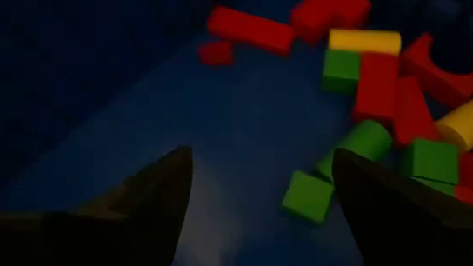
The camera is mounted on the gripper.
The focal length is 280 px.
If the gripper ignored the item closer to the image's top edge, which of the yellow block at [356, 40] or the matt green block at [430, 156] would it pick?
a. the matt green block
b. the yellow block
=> a
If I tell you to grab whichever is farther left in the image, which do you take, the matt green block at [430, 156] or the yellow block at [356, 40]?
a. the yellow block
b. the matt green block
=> a
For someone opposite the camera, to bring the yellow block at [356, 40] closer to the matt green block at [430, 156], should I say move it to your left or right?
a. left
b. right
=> a
